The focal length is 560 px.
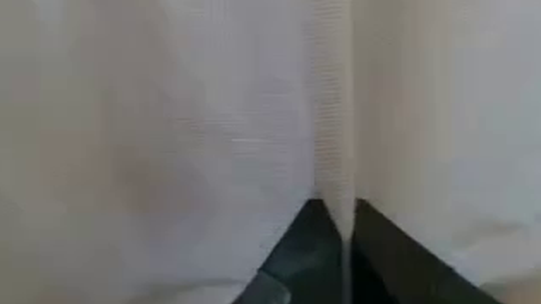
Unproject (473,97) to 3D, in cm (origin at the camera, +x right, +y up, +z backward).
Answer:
(4.5, 1.2, -12.2)

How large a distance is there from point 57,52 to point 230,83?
1.31 inches

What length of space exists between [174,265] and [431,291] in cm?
6.4

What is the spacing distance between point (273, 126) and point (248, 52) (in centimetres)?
1.6

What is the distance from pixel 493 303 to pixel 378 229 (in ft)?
0.08

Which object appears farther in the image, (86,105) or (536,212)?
(536,212)

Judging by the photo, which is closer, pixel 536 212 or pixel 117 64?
pixel 117 64

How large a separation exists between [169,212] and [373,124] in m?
0.05

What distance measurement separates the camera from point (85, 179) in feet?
0.36

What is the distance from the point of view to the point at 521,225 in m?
0.13

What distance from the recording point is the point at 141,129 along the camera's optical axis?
0.364 feet

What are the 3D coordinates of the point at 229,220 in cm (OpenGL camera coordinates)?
(-0.9, -1.4, -11.8)

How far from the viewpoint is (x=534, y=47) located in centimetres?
12.2

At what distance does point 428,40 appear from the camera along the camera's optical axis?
0.12m

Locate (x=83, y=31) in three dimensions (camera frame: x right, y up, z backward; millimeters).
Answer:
(-35, 23, -105)

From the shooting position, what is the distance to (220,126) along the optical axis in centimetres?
11.3

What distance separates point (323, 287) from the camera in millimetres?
70

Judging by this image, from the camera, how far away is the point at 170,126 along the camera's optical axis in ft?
0.37

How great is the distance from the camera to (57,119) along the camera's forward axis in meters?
0.11

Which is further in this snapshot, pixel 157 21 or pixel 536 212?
pixel 536 212

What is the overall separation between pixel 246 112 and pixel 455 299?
0.198 feet
